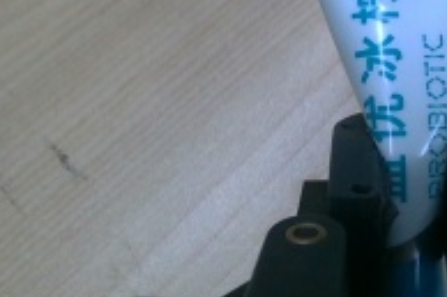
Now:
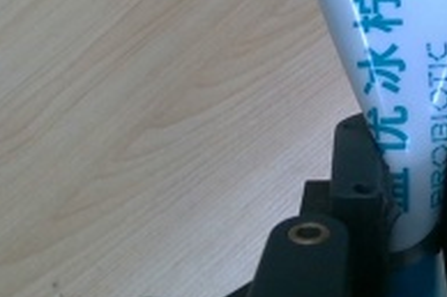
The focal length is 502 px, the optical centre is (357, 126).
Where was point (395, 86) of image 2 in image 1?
moved
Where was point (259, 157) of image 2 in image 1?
out of view
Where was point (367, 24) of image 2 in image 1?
moved
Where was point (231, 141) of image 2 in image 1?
out of view
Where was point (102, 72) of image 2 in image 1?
out of view
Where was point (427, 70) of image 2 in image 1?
moved
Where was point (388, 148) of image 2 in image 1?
moved
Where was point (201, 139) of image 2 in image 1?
out of view
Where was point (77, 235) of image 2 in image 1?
out of view
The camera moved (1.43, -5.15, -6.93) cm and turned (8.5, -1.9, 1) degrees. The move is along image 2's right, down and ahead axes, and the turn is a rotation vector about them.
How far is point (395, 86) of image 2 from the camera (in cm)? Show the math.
Match in image 1: it moved, so can't triangulate
Depth by eye ≈ 8.8 cm
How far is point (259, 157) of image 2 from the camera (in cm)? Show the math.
Match in image 1: out of view, so can't triangulate
Depth by eye ≈ 24.2 cm
